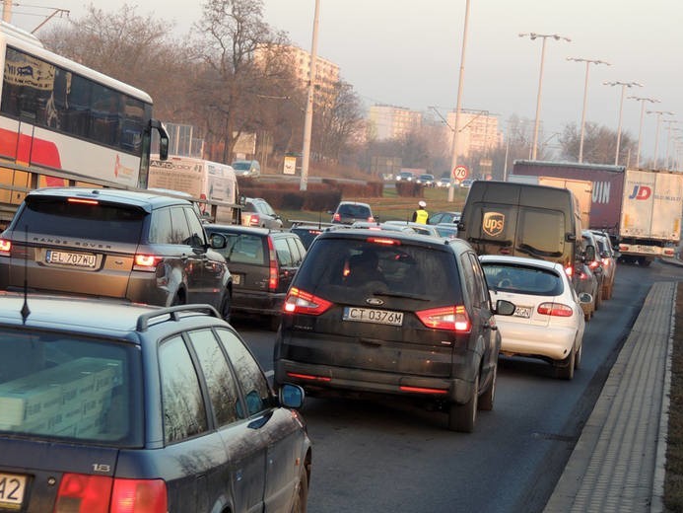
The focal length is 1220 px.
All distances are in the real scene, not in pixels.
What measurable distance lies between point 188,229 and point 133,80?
6331 centimetres

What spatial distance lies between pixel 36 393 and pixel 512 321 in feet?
40.6

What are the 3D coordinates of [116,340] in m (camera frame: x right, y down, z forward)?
(-0.82, 0.31, 4.45)

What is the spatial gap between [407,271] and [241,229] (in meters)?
9.20

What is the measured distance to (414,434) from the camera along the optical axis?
11061 millimetres

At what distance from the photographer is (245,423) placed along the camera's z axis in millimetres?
5388

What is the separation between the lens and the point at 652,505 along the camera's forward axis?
27.3ft

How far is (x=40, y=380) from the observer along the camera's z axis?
4.44 meters

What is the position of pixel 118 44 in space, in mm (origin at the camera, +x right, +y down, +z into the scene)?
(-14467, -13731, 79354)

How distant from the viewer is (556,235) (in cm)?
2233

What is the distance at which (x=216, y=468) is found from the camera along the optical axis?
4.70m

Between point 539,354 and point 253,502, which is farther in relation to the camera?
point 539,354

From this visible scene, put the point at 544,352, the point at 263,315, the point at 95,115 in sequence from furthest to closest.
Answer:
1. the point at 95,115
2. the point at 263,315
3. the point at 544,352

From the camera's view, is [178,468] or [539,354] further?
[539,354]

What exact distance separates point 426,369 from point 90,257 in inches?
173

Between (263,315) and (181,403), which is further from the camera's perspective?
(263,315)

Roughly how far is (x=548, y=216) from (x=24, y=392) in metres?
18.7

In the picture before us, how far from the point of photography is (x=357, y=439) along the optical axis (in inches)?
416

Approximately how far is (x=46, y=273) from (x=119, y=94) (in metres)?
14.4

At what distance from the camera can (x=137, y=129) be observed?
2833cm

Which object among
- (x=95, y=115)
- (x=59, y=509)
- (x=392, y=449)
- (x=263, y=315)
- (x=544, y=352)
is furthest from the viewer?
(x=95, y=115)

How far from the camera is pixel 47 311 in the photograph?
4.76m

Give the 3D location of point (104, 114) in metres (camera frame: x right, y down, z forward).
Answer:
(-5.06, -3.03, 26.16)
